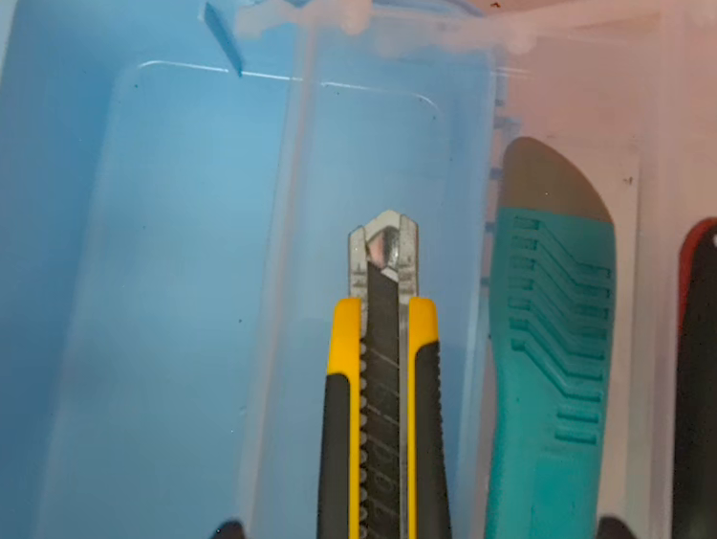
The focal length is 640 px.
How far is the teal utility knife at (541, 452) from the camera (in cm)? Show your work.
True size ≈ 2.8 cm
Edge pixels: (492, 451), (601, 455)
Size in the image = √((601 - 492)² + (455 - 451)²) = 109 px
Depth = focal length × true size / size in the image = 640 × 2.8 / 109 = 16.4 cm
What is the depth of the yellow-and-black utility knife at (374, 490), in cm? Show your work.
True size ≈ 3.2 cm
Edge pixels: (319, 486), (446, 496)
Size in the image = √((446 - 319)² + (496 - 486)²) = 127 px
Depth = focal length × true size / size in the image = 640 × 3.2 / 127 = 16.1 cm
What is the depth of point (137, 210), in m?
0.26
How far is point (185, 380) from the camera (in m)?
0.25
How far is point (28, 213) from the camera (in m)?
0.21
